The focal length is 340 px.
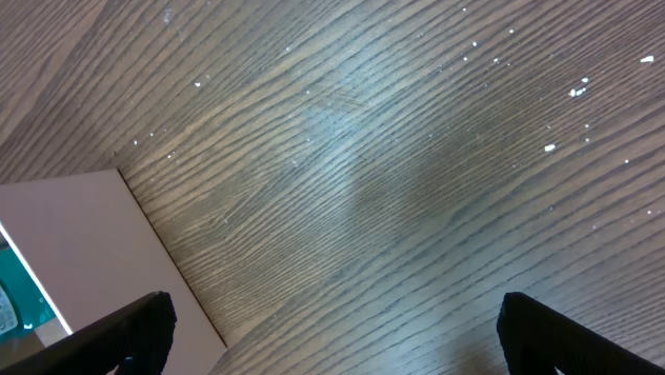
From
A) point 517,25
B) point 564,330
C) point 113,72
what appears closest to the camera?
point 564,330

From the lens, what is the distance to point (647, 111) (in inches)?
8.48

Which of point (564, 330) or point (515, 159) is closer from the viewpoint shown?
point (564, 330)

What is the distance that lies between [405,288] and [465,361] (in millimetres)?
75

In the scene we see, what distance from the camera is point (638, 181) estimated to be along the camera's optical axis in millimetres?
223

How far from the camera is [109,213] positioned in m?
0.264

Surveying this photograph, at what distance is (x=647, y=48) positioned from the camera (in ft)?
0.689

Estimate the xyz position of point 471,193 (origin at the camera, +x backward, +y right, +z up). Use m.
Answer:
(-0.243, 0.100, -0.004)

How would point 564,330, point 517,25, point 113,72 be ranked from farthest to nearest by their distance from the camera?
point 113,72 → point 517,25 → point 564,330

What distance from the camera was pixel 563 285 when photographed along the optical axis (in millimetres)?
243

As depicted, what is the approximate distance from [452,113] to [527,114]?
48 millimetres

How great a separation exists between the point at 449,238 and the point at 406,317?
0.072 m

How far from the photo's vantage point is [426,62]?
23.4cm

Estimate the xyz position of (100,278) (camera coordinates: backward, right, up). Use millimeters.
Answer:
(-230, -158, -62)

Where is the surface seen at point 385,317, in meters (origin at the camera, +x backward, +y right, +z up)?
(-0.272, 0.042, -0.103)

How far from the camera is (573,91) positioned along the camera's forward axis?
221 mm

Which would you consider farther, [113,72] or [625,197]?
[113,72]

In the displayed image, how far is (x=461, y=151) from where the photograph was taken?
9.45 inches

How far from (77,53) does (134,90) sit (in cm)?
6.0

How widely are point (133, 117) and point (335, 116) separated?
17.1cm

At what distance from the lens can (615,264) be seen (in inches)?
9.22

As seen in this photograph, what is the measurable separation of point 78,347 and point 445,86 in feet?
0.770
